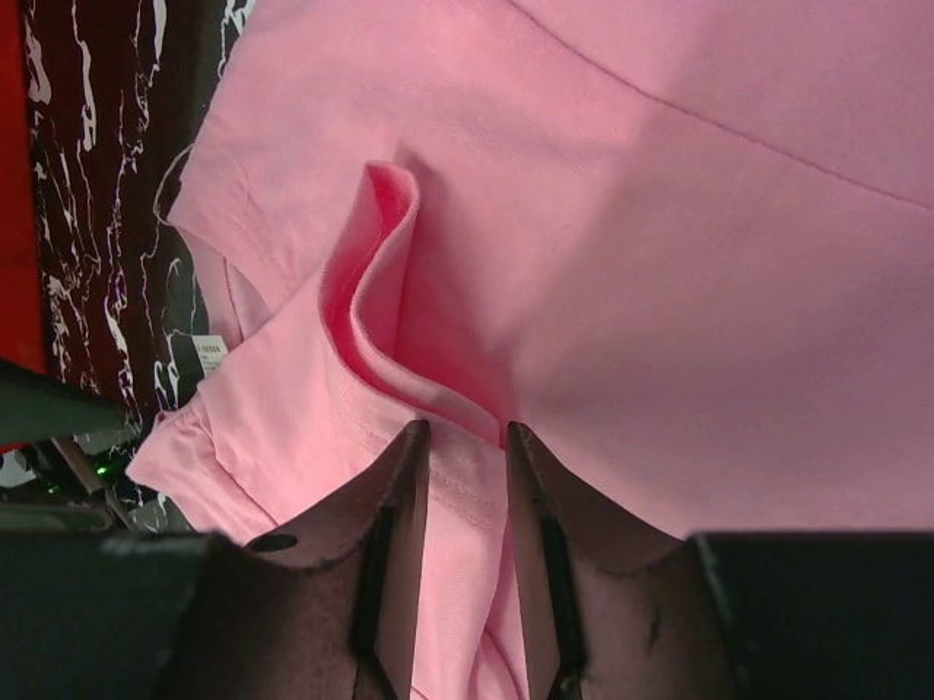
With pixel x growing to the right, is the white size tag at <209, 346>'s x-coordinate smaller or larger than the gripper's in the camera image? smaller
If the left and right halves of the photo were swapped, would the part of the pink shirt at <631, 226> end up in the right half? no
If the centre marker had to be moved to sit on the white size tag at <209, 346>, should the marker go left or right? left
